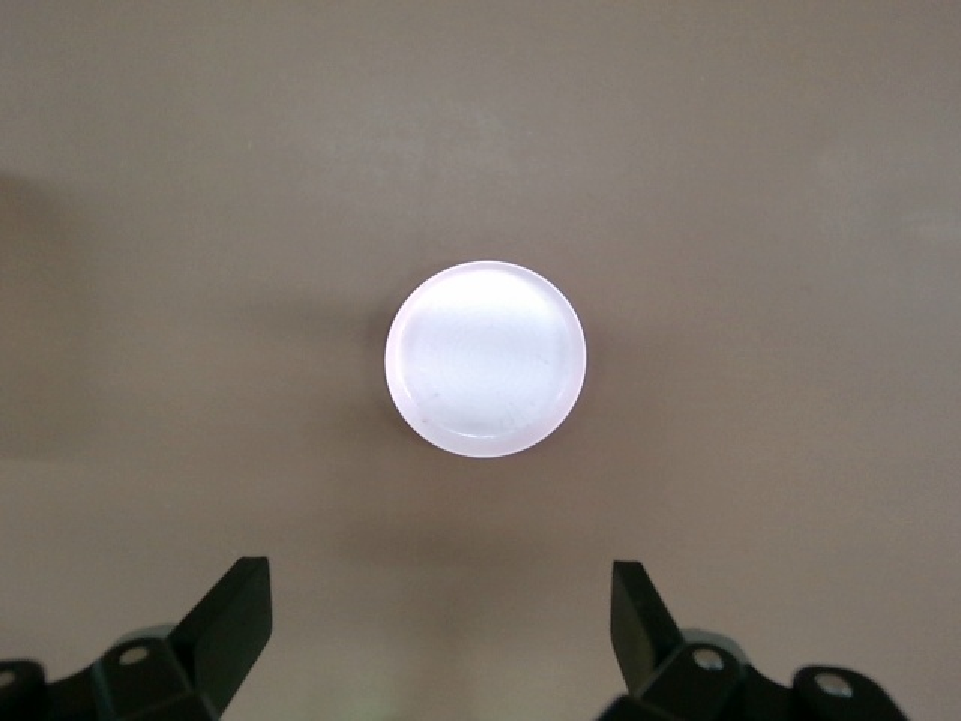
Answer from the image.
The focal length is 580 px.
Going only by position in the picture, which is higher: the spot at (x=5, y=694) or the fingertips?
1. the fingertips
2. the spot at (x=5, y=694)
1

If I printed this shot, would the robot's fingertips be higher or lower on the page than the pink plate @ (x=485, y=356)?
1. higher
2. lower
2

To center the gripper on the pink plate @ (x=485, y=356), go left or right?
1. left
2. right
2

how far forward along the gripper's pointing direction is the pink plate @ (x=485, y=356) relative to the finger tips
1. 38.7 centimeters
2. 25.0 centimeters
1

